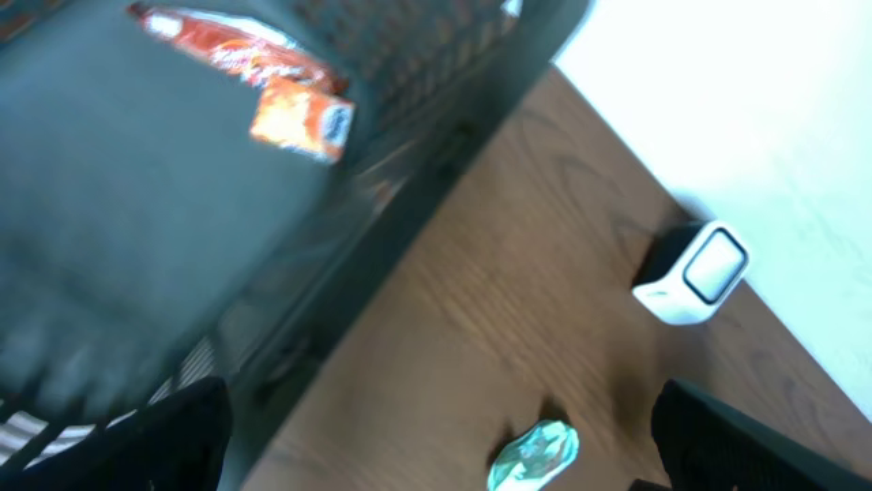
Measured across, the orange snack packet at pixel (301, 123) comes to 7.3 centimetres.
The distance from the camera to the basket is 31.2 centimetres.
From the lens, the orange snack packet at pixel (301, 123) is about 36.5 centimetres away.
The actual distance between the basket at pixel (443, 60) and the orange snack packet at pixel (301, 123) is close to 13.2 centimetres.
